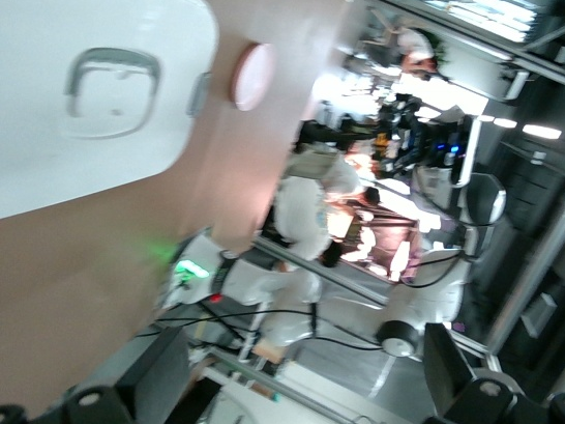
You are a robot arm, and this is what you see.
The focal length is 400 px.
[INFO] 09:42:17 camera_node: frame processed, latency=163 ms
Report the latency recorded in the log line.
The recorded latency is 163 ms.

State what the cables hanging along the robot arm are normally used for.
They carry power and data signals to the equipment.

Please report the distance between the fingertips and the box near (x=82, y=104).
approximately 330 millimeters

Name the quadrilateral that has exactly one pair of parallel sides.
A trapezoid (trapezium)

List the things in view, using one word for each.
Table, robot, cables, people, lights, container

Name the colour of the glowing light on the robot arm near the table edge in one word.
Green

